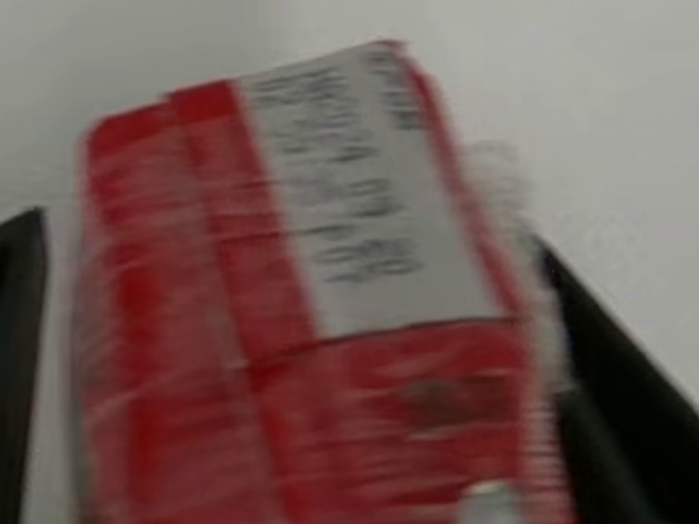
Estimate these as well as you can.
What distance is the surface at 58,200 from the camera at?
=> Looks like 17.4 cm.
Need depth of the surface at 640,87 from the camera.
=> The camera is 20.0 cm from the surface at 640,87.
I'd like the distance from the camera to the surface at 270,49.
=> 19.8 cm or so.
From where this photo was taken, how far away is the surface at 555,243?
=> Maybe 17.9 cm.
